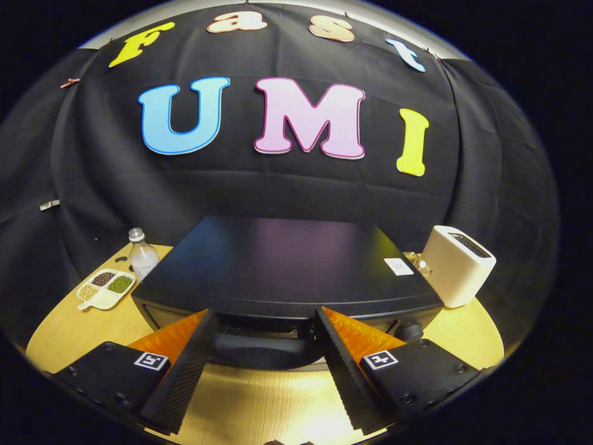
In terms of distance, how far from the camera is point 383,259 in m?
0.247

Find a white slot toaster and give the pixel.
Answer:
(457,264)

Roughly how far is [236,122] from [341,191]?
1.428ft

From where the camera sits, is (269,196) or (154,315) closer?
(154,315)

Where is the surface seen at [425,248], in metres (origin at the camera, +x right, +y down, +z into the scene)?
(0.395, 0.081, 0.520)

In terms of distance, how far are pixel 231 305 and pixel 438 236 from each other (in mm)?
534

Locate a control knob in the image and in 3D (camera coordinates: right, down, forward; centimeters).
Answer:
(411, 332), at (13.3, 13.3, 16.4)

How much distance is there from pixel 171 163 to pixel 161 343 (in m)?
0.661

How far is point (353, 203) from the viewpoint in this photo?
70.2cm

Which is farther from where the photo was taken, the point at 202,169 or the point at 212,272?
the point at 202,169

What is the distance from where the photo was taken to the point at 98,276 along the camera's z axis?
317mm

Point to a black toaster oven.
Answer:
(284,266)

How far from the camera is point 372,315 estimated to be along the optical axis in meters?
0.153

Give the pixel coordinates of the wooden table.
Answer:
(68, 334)

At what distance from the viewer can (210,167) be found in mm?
588

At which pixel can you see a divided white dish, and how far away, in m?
(106,288), 0.292 m

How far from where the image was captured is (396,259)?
24.8 cm

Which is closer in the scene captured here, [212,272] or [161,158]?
[212,272]

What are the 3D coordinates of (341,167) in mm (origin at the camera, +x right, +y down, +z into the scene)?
(158, -211, 654)

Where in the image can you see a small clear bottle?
(142, 254)

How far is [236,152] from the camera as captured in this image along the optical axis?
0.589m

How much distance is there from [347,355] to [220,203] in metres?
0.642

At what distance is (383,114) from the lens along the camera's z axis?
0.597 meters
